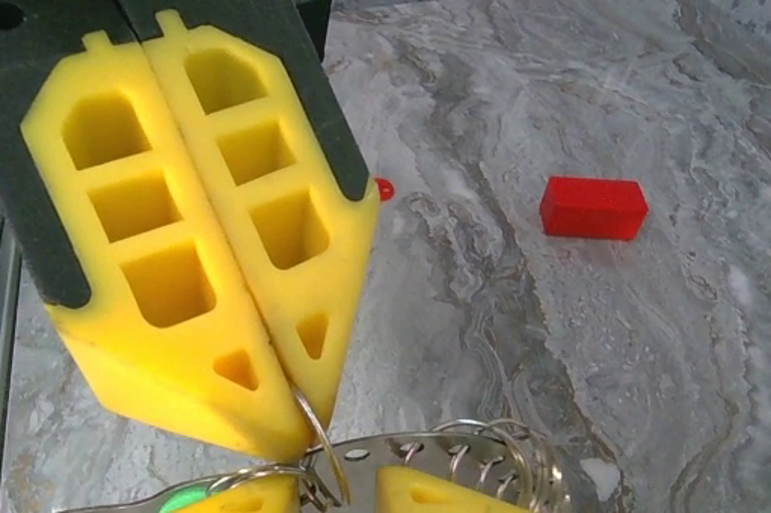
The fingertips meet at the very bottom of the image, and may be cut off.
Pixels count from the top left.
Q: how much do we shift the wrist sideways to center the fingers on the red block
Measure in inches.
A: right by 6.4 inches
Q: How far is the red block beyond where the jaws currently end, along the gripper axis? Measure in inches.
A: ~11.6 inches
